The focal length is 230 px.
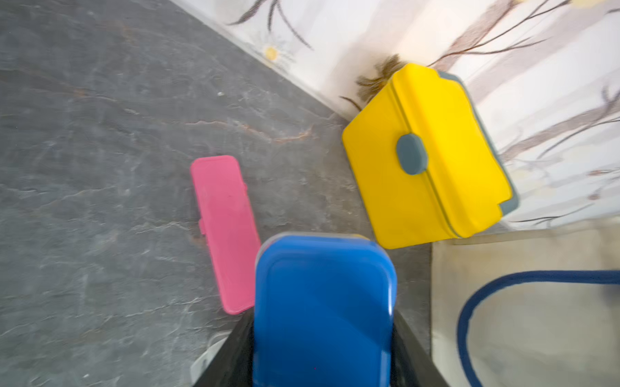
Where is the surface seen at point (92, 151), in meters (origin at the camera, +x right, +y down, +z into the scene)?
(-0.204, -0.037, 0.226)

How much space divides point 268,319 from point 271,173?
24.1 centimetres

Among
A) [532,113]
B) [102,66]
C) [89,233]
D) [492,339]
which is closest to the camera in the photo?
[89,233]

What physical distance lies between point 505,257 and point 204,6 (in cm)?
54.4

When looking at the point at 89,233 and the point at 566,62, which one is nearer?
the point at 89,233

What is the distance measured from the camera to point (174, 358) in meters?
0.21

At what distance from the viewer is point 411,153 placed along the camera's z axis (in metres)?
0.26

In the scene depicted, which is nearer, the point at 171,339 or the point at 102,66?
the point at 171,339

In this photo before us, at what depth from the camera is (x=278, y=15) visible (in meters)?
0.34

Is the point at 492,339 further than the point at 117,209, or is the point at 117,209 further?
the point at 492,339

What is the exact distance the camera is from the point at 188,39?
31.0 cm

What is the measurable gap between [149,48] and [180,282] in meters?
0.26

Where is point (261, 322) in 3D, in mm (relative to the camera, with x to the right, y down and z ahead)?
(-16, 40, 77)

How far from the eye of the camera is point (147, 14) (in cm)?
29.3

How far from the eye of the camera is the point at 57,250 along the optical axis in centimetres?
19.6

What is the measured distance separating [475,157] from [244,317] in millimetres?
303

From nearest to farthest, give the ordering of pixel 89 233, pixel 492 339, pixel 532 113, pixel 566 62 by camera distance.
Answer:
pixel 89 233 < pixel 492 339 < pixel 566 62 < pixel 532 113

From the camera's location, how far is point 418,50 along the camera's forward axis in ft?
1.09

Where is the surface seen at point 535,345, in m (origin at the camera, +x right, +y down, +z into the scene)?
(0.242, 0.153, 0.236)

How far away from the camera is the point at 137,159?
0.791 ft

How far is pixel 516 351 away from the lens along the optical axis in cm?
24.9

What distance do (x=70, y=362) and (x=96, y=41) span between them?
286 mm

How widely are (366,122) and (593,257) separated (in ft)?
0.95
